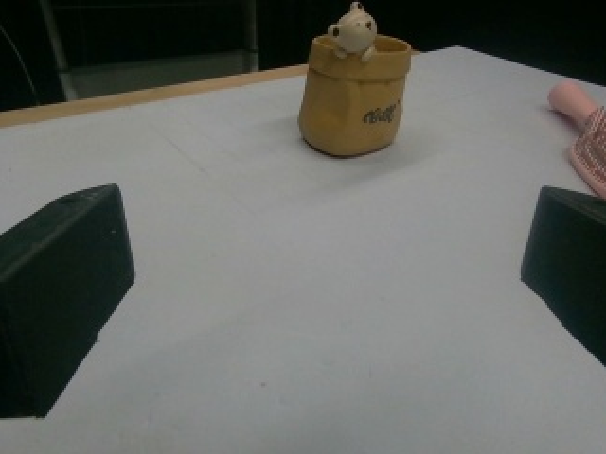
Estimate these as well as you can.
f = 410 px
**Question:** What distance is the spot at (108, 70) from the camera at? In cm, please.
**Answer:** 155.5

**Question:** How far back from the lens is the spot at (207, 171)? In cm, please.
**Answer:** 29.6

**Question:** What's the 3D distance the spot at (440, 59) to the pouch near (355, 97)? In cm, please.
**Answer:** 37.4

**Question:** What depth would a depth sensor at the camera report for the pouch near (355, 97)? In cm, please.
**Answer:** 29.4

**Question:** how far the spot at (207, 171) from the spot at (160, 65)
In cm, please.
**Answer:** 156.9

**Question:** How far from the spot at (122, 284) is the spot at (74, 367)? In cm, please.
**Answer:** 2.0

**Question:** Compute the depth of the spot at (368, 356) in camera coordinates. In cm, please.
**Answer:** 17.2

